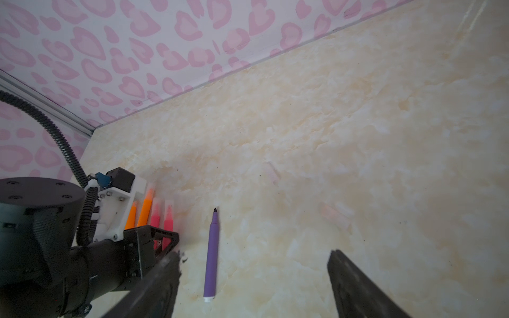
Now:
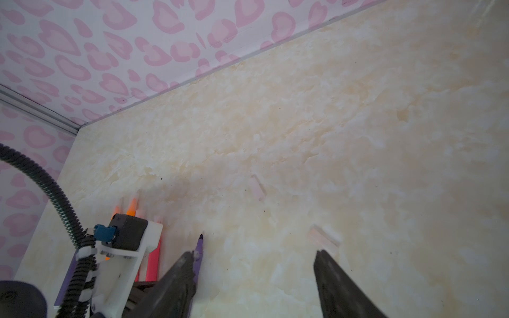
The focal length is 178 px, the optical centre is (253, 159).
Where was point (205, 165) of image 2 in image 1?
[220, 156]
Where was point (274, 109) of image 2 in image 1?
[285, 104]
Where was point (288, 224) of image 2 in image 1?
[302, 203]
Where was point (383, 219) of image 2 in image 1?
[391, 193]
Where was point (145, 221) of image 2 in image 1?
moved
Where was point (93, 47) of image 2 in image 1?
[118, 52]
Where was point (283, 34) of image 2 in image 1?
[290, 42]
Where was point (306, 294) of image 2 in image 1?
[321, 264]
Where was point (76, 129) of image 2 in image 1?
[91, 130]
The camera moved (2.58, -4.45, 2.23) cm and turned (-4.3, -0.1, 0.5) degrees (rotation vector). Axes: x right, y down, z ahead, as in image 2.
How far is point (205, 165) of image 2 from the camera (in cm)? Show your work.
In image 1: (220, 156)
Lens distortion: small
Corrected for the turn = (220, 156) rotated by (4.3, 0.1, -0.5) degrees = (220, 143)
Disparity in y = 143 − 165 = -22 px
Pixels from centre = 143 − 159 = -16 px
Depth = (focal length × move down − pixels from centre × move ahead) / disparity = (178 × (-4.45) − (-16) × 2.23) / (-22) = (-792.1 − (-35.68)) / (-22) = -756.42 / (-22) = 34.4 cm
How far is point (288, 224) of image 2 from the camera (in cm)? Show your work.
In image 1: (302, 203)
Lens distortion: small
Corrected for the turn = (302, 203) rotated by (4.3, 0.1, -0.5) degrees = (302, 189)
Disparity in y = 189 − 224 = -35 px
Pixels from centre = 189 − 159 = 30 px
Depth = (focal length × move down − pixels from centre × move ahead) / disparity = (178 × (-4.45) − 30 × 2.23) / (-35) = (-792.1 − 66.9) / (-35) = -859 / (-35) = 24.5 cm
